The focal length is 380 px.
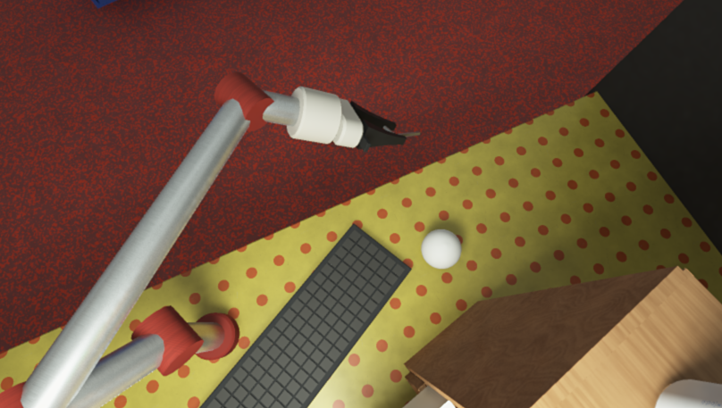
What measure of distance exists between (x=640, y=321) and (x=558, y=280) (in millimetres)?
462

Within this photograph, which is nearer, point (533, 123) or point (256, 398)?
point (256, 398)

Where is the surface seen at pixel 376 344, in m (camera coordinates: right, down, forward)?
(0.026, 0.232, 0.632)

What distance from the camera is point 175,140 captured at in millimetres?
1543

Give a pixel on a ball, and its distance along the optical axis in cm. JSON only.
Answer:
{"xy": [440, 248], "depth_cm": 61.7}

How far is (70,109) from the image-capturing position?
1571mm

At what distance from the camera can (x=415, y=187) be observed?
717mm

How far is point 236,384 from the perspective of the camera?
592 mm

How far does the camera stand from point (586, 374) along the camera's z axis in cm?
23.6

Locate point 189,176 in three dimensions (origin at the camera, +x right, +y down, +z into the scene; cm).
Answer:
(-19.3, -3.1, 42.8)

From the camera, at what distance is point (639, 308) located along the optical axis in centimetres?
24.9

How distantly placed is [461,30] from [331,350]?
1.62 metres

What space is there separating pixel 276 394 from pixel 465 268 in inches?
14.64

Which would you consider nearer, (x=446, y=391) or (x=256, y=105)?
(x=446, y=391)

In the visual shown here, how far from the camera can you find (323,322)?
0.62m

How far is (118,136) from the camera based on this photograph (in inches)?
60.68

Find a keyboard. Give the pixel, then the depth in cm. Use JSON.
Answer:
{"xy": [312, 331], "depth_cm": 61.8}

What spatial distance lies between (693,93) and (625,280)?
530 millimetres

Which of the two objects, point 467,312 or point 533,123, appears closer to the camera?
point 467,312
